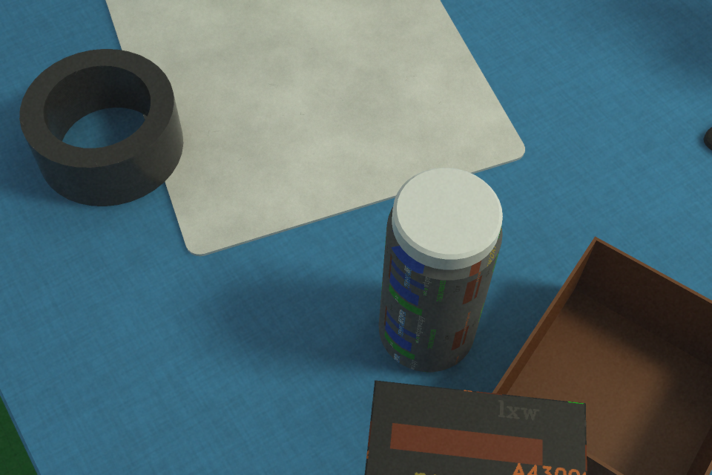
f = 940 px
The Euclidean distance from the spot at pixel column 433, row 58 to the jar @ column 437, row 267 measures 0.307 metres.
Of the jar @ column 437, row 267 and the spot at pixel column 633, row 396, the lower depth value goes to the jar @ column 437, row 267.
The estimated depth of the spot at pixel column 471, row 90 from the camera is 0.749 metres.
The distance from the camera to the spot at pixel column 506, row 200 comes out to 0.697 metres.
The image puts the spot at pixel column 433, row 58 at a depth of 0.766 metres.
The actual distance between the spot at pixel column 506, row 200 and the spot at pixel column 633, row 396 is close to 0.171 metres.
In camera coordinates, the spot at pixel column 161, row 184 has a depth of 0.696 metres.
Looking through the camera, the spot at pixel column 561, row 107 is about 0.744 metres away.
